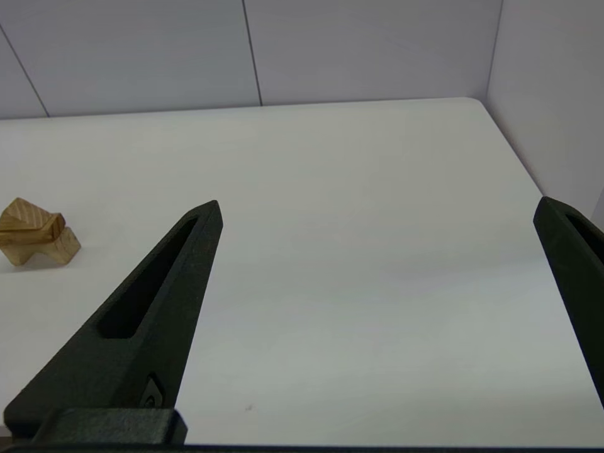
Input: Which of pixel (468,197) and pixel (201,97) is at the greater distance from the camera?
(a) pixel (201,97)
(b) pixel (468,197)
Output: (a)
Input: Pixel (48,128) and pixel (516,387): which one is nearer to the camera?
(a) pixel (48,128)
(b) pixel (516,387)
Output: (b)
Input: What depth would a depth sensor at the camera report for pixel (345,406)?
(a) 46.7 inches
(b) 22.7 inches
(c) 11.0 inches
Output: (c)
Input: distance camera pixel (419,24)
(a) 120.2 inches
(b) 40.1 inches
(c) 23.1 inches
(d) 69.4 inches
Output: (c)
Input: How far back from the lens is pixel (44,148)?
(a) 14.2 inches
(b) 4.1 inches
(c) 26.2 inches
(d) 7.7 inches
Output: (c)
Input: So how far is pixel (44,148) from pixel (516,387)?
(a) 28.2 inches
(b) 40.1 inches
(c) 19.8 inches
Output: (a)
